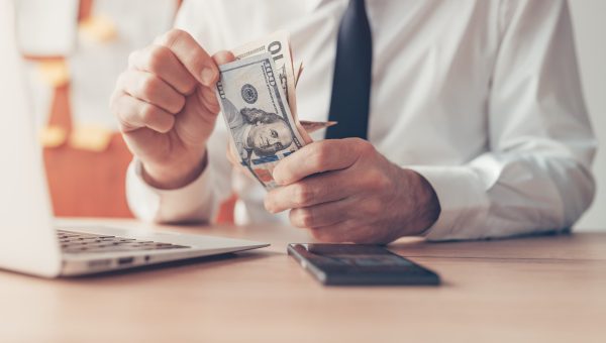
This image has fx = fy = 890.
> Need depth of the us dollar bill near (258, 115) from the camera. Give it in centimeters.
Roughly 83.1 cm.
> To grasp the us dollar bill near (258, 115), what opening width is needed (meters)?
Roughly 0.060 m.
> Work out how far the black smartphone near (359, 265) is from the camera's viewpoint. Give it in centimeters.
Roughly 65.0 cm.
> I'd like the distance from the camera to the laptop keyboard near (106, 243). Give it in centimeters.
Roughly 71.1 cm.
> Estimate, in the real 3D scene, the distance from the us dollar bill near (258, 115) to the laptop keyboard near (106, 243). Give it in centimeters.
Roughly 19.8 cm.
